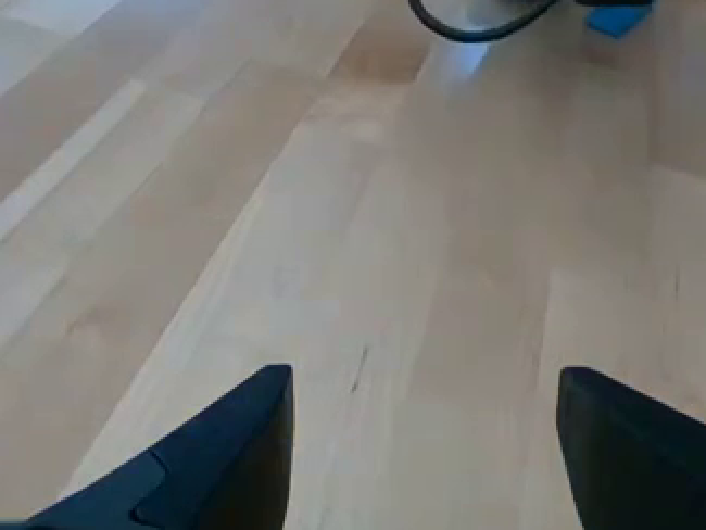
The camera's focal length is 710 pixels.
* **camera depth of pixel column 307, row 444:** 234 millimeters
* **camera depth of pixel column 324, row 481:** 226 millimeters
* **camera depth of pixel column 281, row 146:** 347 millimeters
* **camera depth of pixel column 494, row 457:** 242 millimeters
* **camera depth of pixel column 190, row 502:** 64 millimeters
